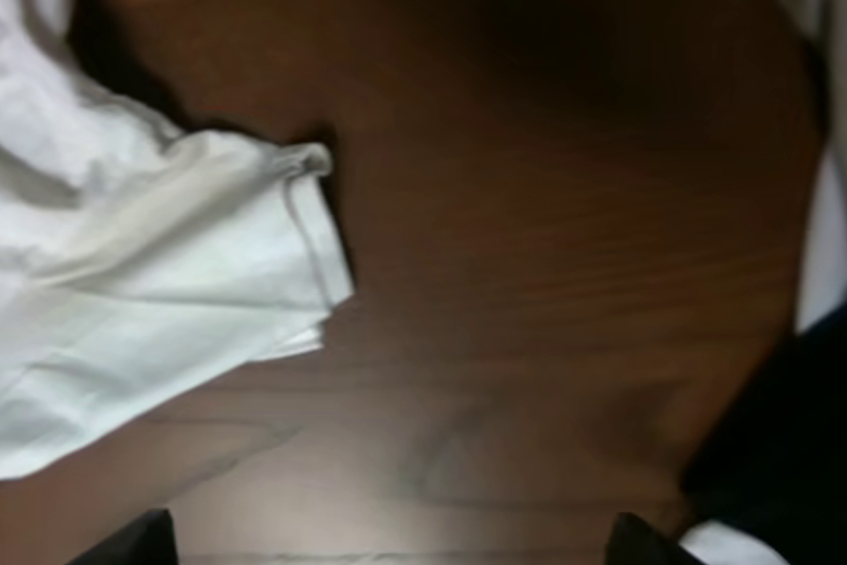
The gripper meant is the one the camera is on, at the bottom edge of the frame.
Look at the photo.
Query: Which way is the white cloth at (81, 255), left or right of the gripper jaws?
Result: Left
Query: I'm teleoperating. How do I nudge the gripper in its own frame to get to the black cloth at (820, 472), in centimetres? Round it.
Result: 16 centimetres right, 8 centimetres down, 13 centimetres forward
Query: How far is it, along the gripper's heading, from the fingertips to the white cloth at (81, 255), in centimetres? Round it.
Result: About 18 centimetres
